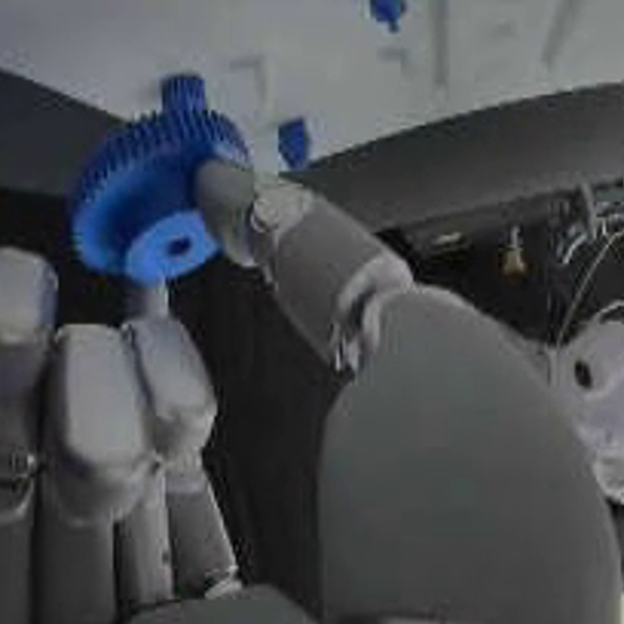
**Work out how far the spot at pixel (451, 93) is from the camera's viewpoint. (in mm)**
roughly 248 millimetres

**Determine whether the spot at pixel (99, 22) is positioned at a distance of less than 80 millimetres from the camera. Answer yes or no.**
no

**Say the depth of the spot at pixel (298, 19). (in mm)**
roughly 161 millimetres

**the camera and the spot at pixel (527, 56) less than 500 millimetres apart? Answer yes or no.**
yes

**Work out how far the spot at pixel (359, 26) is from the camera's viewpoint. (in mm)**
roughly 173 millimetres

**Depth of the spot at pixel (359, 29) from the viewer in mm?**
roughly 175 millimetres

